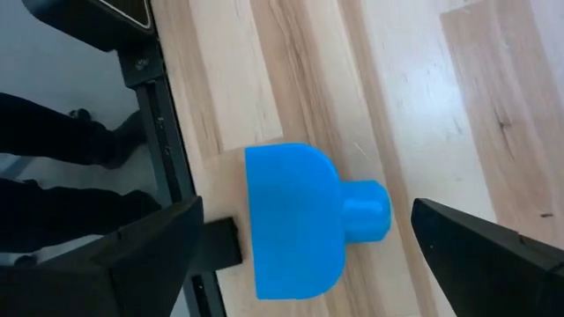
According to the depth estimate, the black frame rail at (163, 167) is 16.0 centimetres from the camera.
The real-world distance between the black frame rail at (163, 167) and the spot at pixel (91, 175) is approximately 118.7 centimetres.
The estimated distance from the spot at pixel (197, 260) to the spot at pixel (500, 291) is 12.7 centimetres.
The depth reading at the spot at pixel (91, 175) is 112.4 centimetres.
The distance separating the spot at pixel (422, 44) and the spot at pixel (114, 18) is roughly 14.3 centimetres.
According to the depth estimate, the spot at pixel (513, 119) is 13.1 centimetres from the camera.
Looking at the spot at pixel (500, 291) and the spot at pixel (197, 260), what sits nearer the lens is the spot at pixel (500, 291).
